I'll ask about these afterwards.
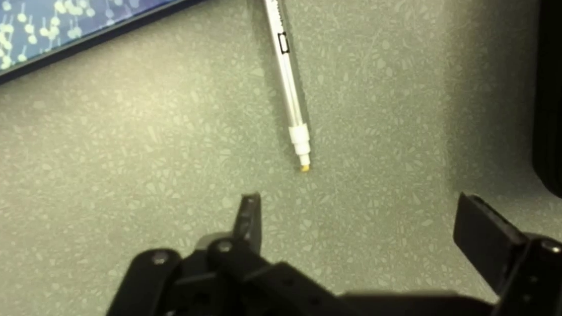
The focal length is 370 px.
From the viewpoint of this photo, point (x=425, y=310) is 3.5 inches away.
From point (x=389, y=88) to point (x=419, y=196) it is 2.9 inches.
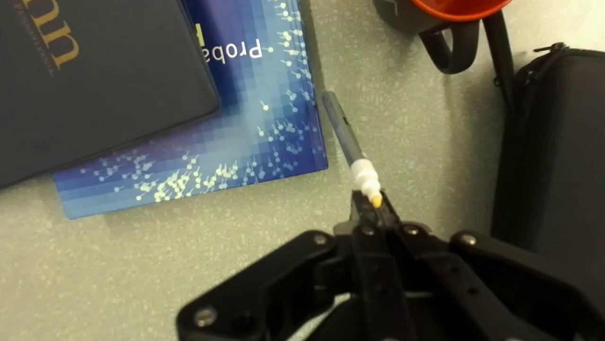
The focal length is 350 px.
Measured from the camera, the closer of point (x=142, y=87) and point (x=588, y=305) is point (x=588, y=305).
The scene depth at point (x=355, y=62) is 11.5 inches.
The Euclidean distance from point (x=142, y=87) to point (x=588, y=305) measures 9.7 inches.
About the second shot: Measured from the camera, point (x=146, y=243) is 12.5 inches away.
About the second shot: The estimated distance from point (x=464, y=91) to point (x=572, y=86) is 2.9 inches.
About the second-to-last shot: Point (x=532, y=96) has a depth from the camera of 8.6 inches.
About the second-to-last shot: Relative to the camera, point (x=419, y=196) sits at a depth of 9.3 inches.
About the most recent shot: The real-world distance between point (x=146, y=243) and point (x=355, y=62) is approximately 9.7 inches.
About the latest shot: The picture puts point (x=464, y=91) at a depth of 11.8 inches.
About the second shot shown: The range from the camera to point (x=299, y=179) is 12.2 inches.
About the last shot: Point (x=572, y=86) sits 9.8 inches from the camera.
